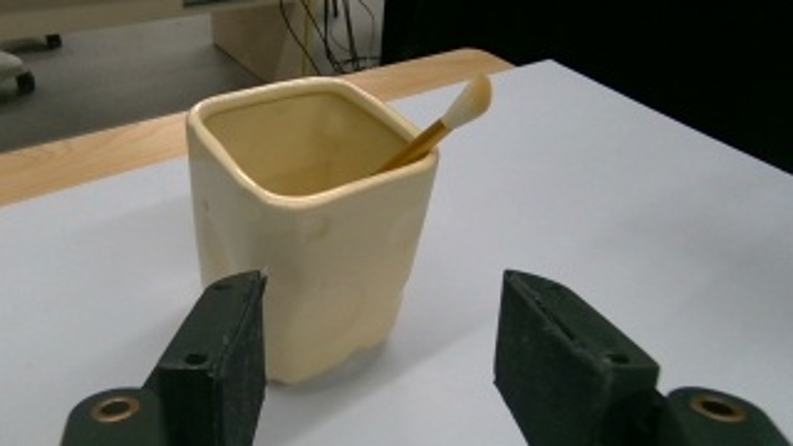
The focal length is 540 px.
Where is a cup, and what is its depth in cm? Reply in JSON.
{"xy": [311, 219], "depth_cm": 17.9}
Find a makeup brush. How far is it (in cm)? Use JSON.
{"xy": [420, 149], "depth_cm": 20.8}
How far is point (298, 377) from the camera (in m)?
0.245
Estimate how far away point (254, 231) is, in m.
0.186
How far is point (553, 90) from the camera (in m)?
0.527
